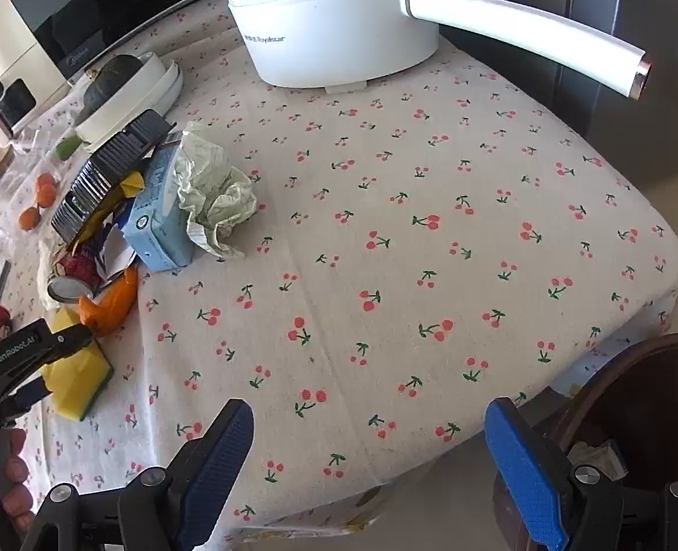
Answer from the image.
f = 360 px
Check the photo: how much farther is the surface at [521, 281] than the surface at [597, 470]? No need to be exact. Tell me briefly.
=> Estimated 13 cm.
Camera distance of the surface at [124, 373]? No need to be exact. Answer in a sentence.
=> Its depth is about 24 cm.
At what distance from the camera does the surface at [537, 117] appear? No need to be exact. Tell me briefly.
=> Estimated at 26 cm.
How far back from the lens is the surface at [314, 549]? No need to be exact. Answer in a sentence.
=> I'd say 40 cm.
Tell me the distance between the surface at [521, 281] and the surface at [537, 117]. No need to be exact. Tell me briefly.
=> Best guess: 18 cm.
